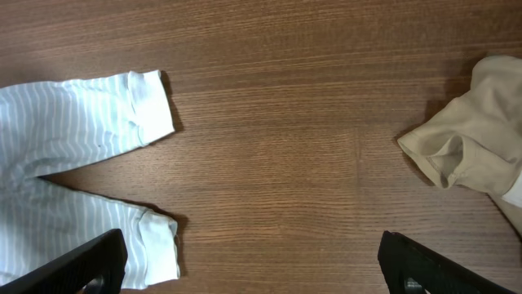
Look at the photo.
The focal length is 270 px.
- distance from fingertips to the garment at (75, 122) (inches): 11.0
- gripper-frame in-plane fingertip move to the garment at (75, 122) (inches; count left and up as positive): (+7.8, -0.9)
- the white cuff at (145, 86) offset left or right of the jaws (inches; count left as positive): +4.6
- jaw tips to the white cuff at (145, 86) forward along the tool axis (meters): 0.199
